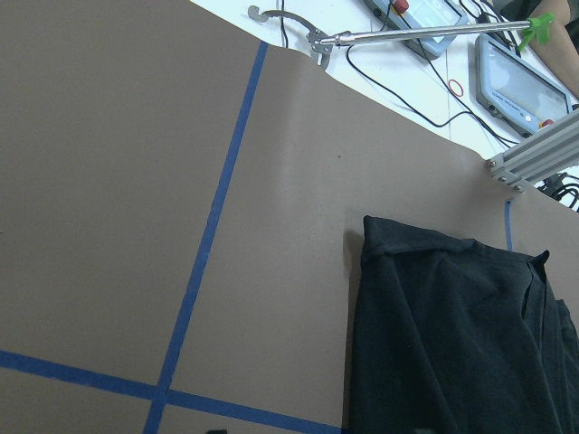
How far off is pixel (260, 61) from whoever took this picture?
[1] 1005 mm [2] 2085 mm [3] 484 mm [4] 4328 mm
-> [3]
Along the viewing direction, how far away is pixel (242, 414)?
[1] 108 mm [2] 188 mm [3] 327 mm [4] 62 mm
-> [3]
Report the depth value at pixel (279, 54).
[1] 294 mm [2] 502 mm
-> [2]
